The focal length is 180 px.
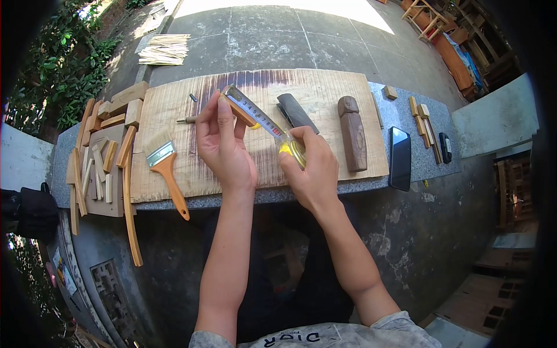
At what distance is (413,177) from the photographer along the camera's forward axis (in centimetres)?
38.6

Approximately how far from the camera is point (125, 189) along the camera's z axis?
284mm

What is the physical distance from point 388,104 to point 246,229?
0.494 metres

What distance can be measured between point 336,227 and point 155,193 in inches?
13.49

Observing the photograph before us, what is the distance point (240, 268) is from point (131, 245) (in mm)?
249

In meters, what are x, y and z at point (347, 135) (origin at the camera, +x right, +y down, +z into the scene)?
(0.144, -0.079, 0.329)

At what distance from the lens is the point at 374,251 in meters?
1.001

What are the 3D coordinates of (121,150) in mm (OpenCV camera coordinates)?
(-331, -52, 278)

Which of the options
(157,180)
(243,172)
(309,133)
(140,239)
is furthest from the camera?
(140,239)

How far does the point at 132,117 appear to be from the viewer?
0.297 metres

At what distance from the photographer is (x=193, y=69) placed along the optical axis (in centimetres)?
134.9

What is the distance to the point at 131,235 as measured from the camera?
0.271 metres

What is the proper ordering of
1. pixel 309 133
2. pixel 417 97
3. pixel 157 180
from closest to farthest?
pixel 309 133, pixel 157 180, pixel 417 97

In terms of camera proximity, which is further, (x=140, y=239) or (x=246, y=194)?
(x=140, y=239)

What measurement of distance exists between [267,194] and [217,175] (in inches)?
4.85

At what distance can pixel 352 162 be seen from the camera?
1.033 feet

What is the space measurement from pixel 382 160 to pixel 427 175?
22.4 cm

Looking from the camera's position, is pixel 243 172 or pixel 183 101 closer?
pixel 243 172

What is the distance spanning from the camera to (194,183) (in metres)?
0.308

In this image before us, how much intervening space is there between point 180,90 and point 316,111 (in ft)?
1.018

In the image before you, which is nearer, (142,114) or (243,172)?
(243,172)

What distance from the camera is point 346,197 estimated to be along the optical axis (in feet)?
3.271

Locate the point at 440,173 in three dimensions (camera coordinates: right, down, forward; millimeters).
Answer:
(570, -6, 412)
